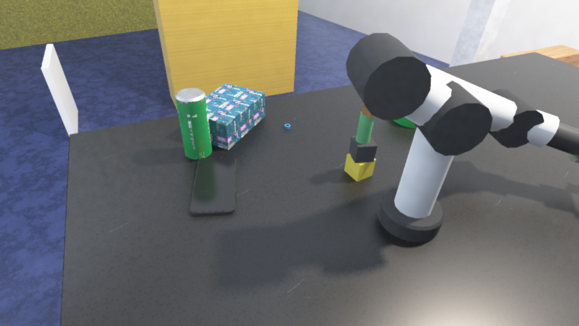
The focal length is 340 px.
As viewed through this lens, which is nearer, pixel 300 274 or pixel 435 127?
pixel 435 127

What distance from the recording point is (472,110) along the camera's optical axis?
396 mm

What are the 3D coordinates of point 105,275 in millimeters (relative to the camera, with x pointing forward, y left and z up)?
(460, 251, -152)

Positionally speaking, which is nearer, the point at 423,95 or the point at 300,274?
the point at 423,95

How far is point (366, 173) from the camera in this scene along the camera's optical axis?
644 millimetres

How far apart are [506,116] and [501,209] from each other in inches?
6.56

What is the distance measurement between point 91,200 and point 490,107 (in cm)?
65.7

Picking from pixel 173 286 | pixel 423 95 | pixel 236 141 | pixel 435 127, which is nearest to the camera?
pixel 423 95

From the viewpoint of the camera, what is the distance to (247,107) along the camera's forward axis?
0.73m

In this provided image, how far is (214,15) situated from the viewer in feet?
6.62

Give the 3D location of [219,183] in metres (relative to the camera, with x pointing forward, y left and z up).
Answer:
(0.608, 0.126, -0.037)

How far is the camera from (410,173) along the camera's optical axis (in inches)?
19.27

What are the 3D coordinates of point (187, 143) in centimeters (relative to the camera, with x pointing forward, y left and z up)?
(64.9, 19.5, 3.7)

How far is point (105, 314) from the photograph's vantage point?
41.7 centimetres

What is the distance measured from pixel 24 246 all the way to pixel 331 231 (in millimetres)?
1396

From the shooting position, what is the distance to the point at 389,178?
65.2cm

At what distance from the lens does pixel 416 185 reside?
48.9 centimetres

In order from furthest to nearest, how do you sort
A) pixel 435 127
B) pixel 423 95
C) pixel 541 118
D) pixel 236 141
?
pixel 236 141, pixel 541 118, pixel 435 127, pixel 423 95

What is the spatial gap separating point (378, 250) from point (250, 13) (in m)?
1.95

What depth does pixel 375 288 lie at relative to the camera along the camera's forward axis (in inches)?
18.13

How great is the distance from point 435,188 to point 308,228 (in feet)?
0.65

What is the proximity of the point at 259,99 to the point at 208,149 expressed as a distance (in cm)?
18.0
